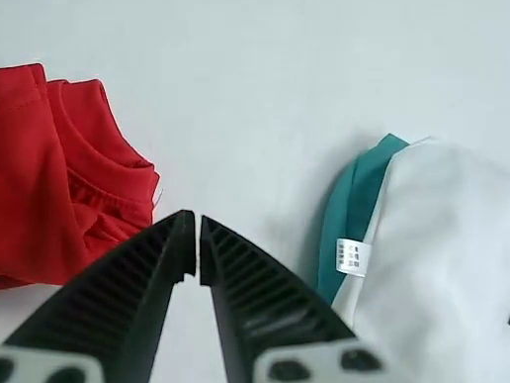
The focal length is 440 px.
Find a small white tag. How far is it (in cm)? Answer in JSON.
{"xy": [348, 256], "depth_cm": 19.1}
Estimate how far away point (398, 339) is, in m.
0.179
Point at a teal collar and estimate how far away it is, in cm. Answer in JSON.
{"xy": [348, 212], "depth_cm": 23.0}
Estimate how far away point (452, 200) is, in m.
0.207
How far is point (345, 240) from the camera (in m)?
0.192
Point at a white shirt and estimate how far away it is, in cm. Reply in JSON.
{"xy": [447, 252], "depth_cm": 19.4}
